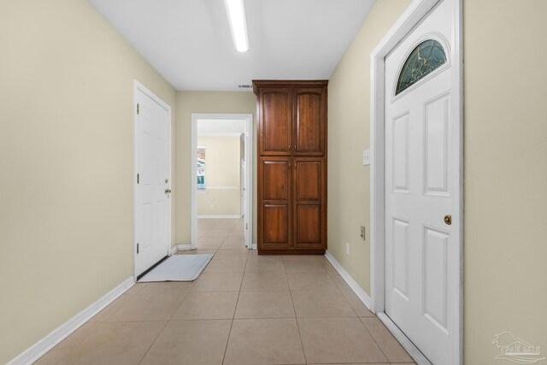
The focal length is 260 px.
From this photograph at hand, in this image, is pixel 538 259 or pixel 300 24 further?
pixel 300 24

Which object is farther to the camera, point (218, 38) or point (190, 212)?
point (190, 212)

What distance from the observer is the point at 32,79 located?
1.59 m

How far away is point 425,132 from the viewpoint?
5.20 ft

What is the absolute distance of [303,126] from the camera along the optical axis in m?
3.79

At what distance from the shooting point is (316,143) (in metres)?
3.79

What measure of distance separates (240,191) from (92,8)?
6009 mm

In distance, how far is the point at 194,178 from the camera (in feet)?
13.8

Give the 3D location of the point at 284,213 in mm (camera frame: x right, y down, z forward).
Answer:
(153, 441, 3783)

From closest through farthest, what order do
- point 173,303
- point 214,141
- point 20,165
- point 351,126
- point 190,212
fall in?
1. point 20,165
2. point 173,303
3. point 351,126
4. point 190,212
5. point 214,141

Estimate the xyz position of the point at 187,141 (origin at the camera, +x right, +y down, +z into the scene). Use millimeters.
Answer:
(-1369, -654, 4203)

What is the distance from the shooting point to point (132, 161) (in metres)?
2.79

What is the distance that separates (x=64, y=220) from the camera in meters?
1.86

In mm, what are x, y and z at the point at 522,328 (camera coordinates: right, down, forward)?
(892, 524, 945)

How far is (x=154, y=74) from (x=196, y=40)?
38.9 inches

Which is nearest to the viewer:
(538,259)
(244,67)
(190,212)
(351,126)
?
(538,259)

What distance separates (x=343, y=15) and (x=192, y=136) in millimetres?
2783

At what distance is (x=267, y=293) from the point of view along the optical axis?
249 centimetres

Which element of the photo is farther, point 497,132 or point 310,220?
point 310,220

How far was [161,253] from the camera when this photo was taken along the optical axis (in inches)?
140

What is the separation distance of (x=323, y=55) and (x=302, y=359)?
9.61ft

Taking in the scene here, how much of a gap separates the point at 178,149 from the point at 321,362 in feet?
11.7

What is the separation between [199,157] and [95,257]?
5986 mm
